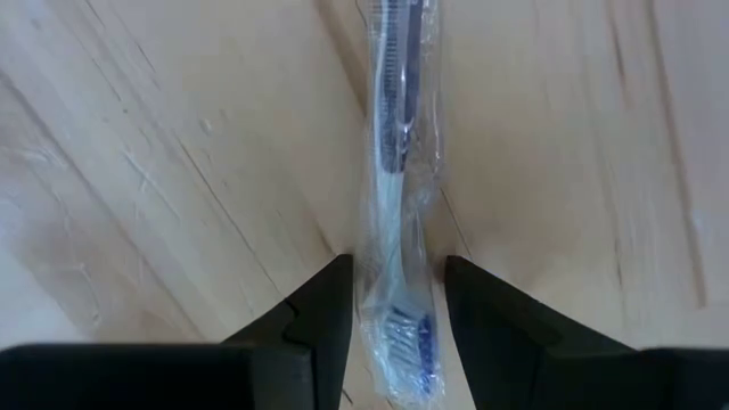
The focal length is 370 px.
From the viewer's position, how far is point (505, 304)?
7.3 cm

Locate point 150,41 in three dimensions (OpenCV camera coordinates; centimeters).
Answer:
(-5.2, -4.0, 8.9)

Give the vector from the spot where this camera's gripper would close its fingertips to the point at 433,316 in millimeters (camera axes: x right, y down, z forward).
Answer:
(10, 14, 1)

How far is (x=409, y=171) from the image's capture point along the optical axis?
0.321 feet

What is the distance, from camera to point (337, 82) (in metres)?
0.09

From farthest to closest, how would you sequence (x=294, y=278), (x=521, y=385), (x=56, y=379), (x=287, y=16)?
(x=294, y=278) > (x=287, y=16) > (x=521, y=385) > (x=56, y=379)

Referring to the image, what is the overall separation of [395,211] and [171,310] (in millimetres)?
77

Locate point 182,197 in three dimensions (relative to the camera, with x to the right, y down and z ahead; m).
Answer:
(-0.051, -0.002, 0.103)

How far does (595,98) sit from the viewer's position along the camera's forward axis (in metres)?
0.09

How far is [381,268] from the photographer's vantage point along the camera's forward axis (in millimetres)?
105

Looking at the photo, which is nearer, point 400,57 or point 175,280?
point 400,57

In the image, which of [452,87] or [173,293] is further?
[173,293]

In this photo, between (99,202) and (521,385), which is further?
(99,202)

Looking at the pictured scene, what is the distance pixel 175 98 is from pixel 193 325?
0.229 ft

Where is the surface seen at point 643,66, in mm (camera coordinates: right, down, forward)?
(69, -34, 90)

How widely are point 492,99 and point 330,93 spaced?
0.134 ft

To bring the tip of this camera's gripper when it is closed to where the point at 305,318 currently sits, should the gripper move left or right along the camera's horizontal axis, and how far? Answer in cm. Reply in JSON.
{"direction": "left", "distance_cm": 2.1}

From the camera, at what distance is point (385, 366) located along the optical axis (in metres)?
0.11

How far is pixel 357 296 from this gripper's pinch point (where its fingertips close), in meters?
0.02

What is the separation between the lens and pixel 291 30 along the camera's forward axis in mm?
88

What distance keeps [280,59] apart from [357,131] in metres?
0.03

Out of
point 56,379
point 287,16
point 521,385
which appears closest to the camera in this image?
point 56,379

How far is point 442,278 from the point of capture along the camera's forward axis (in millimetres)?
108

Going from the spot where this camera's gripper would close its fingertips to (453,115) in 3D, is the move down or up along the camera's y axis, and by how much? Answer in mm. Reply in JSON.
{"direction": "up", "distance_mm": 42}

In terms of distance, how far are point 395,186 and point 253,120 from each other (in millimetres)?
41

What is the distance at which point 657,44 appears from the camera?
0.09 meters

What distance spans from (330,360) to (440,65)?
72mm
